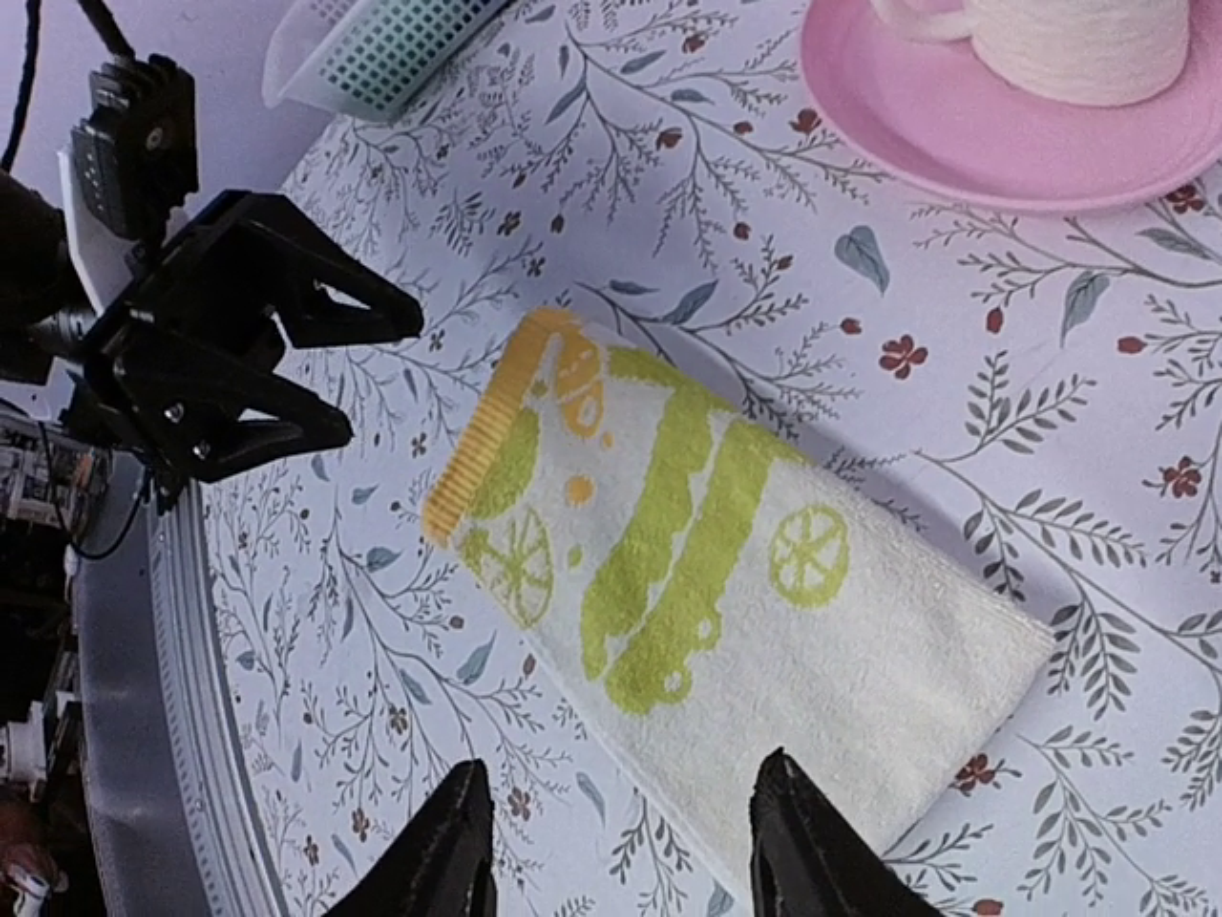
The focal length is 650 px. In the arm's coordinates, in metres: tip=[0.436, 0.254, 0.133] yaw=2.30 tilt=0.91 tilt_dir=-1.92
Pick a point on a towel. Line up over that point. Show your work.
Towel: pixel (715, 597)
Going straight down, the gripper lands at: (819, 717)
Error right in the image: about -0.034 m
Error up in the image: about 0.043 m
Image right, in the arm's axes = (cos(yaw), sin(yaw)) = (cos(2.30), sin(2.30)) = (-0.666, 0.746)
Image up, in the arm's axes = (-sin(yaw), cos(yaw)) = (-0.746, -0.666)
Move = error right * image right + error up * image up = -0.034 * (-0.666, 0.746) + 0.043 * (-0.746, -0.666) = (-0.009, -0.054) m
New position = tip + move = (0.436, 0.254) + (-0.009, -0.054) = (0.427, 0.200) m
Distance to move = sqrt((-0.009)^2 + (-0.054)^2) = 0.055 m
Lined up before the move (within 0.02 m)? 0.055 >= 0.02, so no
